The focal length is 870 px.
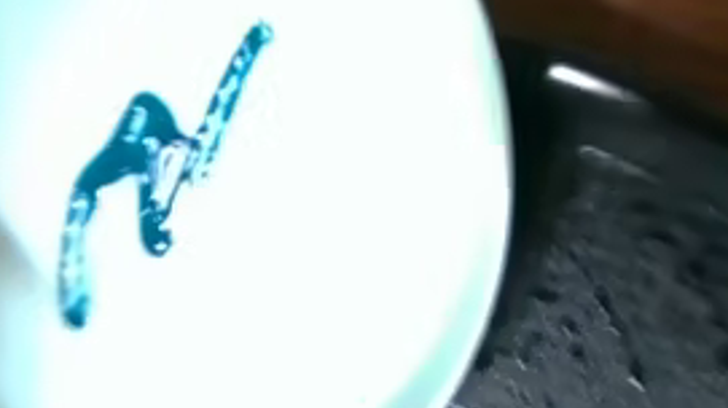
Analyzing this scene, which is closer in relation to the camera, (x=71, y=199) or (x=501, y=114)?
(x=501, y=114)

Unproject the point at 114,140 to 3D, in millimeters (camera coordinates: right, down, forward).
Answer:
(-60, -15, 207)

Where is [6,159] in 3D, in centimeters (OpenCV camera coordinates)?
(-8.8, -1.1, 21.4)

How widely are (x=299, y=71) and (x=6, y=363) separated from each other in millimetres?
105

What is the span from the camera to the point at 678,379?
0.182 m

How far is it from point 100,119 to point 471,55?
0.091 m

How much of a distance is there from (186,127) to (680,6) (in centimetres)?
11.3

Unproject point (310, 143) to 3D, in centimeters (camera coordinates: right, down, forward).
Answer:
(-1.2, -1.3, 19.2)

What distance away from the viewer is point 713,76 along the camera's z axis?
18.4 cm

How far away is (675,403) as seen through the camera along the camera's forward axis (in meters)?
0.182

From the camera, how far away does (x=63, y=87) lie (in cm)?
20.9

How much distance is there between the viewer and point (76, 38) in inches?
8.11

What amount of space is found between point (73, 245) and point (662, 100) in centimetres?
14.0

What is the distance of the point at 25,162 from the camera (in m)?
0.214

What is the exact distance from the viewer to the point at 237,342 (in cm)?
20.1

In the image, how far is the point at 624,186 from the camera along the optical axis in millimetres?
184

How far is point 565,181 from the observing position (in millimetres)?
188

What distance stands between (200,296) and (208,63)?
0.054 meters

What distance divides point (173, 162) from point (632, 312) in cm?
10.8
